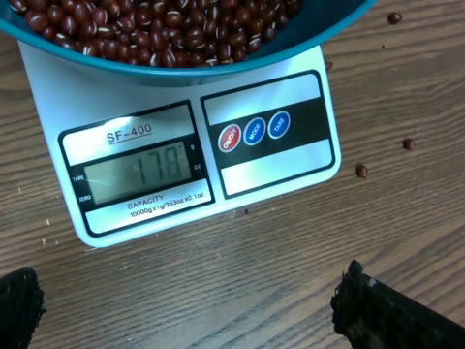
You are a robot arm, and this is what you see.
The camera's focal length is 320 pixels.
Describe the move, relative to the hand, that would put the fingertips at the scale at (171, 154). Answer in cm.
=> left by 1.2; up by 1.0; forward by 8.1
